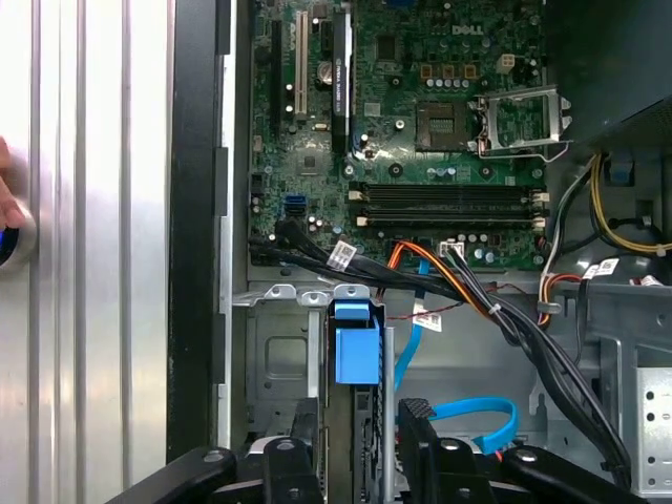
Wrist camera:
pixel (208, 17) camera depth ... 18.8 cm
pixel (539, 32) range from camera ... 34.9 cm
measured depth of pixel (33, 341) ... 35.7 cm
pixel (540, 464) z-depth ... 10.3 cm
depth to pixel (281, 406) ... 35.0 cm
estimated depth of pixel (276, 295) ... 19.9 cm
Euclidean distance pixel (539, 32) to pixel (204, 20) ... 29.5 cm
